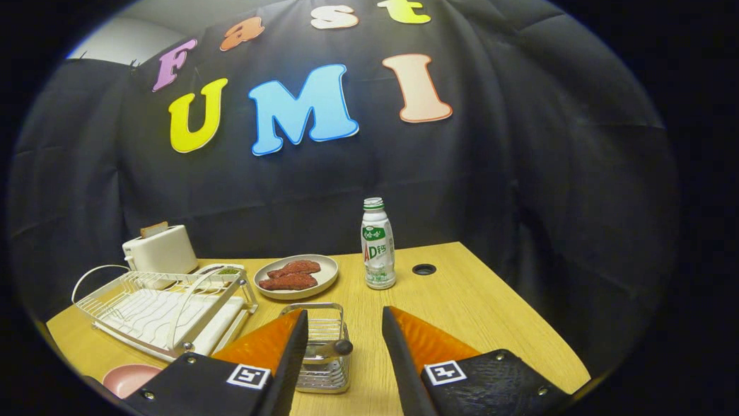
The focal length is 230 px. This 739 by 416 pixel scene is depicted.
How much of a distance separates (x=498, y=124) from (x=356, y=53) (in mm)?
525

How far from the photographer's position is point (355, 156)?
0.640 m

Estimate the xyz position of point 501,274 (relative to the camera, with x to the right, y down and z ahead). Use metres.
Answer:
(0.478, 0.258, 0.698)

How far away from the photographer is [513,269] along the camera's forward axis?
2.227ft

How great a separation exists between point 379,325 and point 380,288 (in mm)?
117

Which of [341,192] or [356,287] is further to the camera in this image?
[341,192]

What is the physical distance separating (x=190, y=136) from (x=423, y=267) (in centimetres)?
90.0

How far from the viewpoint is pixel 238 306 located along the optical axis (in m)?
0.333

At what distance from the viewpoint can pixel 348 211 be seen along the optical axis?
0.662m

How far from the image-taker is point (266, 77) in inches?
23.70

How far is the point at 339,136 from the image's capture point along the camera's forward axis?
632 mm

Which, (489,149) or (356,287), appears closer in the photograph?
(356,287)

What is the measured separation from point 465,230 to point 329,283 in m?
0.455

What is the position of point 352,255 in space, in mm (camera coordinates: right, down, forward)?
(-47, 157, 652)

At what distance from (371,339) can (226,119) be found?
81.1 centimetres

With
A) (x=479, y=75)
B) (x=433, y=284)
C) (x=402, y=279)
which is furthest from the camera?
(x=479, y=75)

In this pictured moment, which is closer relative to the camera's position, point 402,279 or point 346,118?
point 402,279

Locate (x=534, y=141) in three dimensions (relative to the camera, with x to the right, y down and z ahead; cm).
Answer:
(48.1, -22.7, 51.7)

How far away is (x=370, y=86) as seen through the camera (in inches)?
24.03

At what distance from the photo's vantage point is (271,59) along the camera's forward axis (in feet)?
1.944

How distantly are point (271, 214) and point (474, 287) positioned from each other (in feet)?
1.943

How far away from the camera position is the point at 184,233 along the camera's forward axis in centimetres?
52.9

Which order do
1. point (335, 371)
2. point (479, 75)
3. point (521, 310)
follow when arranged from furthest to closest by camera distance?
point (479, 75), point (521, 310), point (335, 371)
